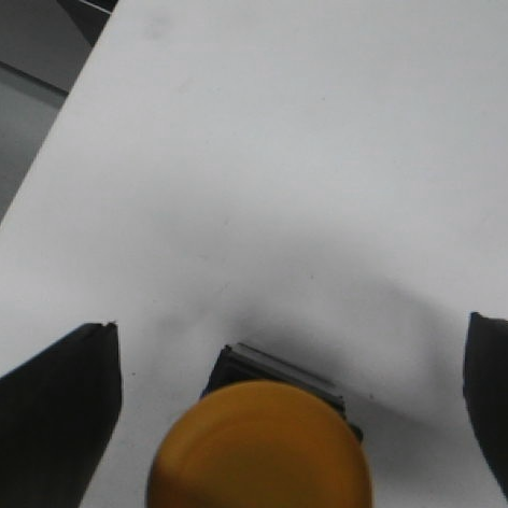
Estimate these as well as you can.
From the end effector fingertips to the yellow button it is 3 cm.
